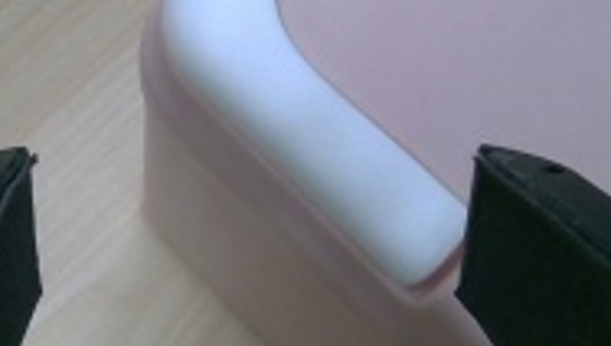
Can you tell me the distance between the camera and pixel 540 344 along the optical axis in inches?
3.50

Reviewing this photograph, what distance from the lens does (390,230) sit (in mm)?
138

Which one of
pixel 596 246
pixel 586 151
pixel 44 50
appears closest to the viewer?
pixel 596 246

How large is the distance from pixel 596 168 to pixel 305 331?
3.90 inches

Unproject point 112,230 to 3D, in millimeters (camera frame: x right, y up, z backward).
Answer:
(-76, -23, -272)

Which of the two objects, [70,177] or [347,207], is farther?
[70,177]

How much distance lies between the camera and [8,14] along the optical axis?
0.29 metres

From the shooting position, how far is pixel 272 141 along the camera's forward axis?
0.14m

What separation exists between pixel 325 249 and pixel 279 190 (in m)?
0.01

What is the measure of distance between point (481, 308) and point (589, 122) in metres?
0.08

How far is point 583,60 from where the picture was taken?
0.17m

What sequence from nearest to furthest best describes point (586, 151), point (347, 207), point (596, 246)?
point (596, 246)
point (347, 207)
point (586, 151)

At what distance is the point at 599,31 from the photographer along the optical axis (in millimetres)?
175

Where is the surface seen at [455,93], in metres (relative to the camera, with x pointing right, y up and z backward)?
(0.031, 0.017, -0.156)

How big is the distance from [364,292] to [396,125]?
0.03 m

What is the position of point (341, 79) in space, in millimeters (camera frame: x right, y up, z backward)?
(7, 19, -146)

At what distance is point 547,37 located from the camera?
0.17 metres

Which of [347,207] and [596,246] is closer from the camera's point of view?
[596,246]

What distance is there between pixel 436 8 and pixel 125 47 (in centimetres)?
17.3

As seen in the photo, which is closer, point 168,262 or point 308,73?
point 308,73

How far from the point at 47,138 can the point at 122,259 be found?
5.8 cm

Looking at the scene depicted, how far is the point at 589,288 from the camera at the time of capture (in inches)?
3.16

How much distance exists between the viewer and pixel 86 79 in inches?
11.30
